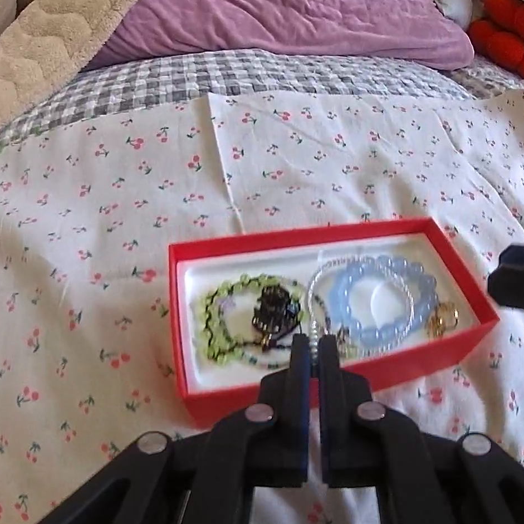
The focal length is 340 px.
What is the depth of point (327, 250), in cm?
21.5
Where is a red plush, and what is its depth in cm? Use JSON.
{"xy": [517, 50], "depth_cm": 64.5}
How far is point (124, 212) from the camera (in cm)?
25.3
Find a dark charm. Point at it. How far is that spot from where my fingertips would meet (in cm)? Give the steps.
Where the fingertips would meet: pixel (311, 348), depth ≈ 13.1 cm
Dark charm: pixel (278, 312), depth ≈ 16.8 cm
Forward = object depth - fingertip depth = 16.8 - 13.1 = 3.7 cm
Right of the fingertips ≈ -1.6 cm
Down from the fingertips ≈ -0.9 cm
Distance = sqrt(forward^2 + right^2 + down^2) = sqrt(3.7^2 + (-1.6)^2 + (-0.9)^2) = 4.1 cm
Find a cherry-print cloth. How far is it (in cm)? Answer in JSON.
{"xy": [28, 352], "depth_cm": 16.6}
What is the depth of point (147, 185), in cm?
27.8
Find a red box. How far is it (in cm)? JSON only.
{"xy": [405, 365], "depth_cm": 17.5}
